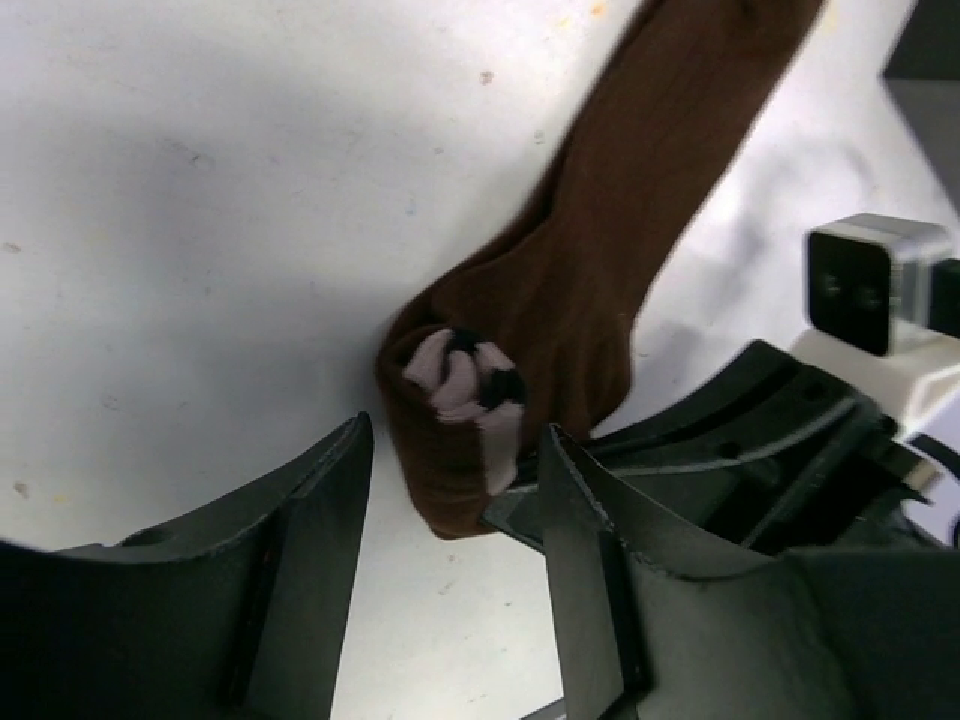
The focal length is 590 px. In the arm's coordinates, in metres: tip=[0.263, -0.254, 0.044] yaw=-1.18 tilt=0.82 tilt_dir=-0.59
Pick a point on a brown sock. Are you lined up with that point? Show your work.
Brown sock: pixel (651, 149)
Going straight down, the gripper lands at: (428, 416)
Offset right in the image ≈ 0.102 m
Offset up in the image ≈ 0.059 m
Image right, in the arm's axes = (cos(yaw), sin(yaw)) = (cos(-1.18), sin(-1.18)) = (0.381, -0.925)
Image up, in the arm's axes = (-sin(yaw), cos(yaw)) = (0.925, 0.381)
Move = offset right · image right + offset up · image up = 0.102 · (0.381, -0.925) + 0.059 · (0.925, 0.381) = (0.093, -0.072) m
New position = tip + move = (0.263, -0.254) + (0.093, -0.072) = (0.356, -0.326) m
Distance to move = √(0.093² + (-0.072)²) = 0.118 m
Lined up (within 0.02 m)? 0.118 ≥ 0.02, so no
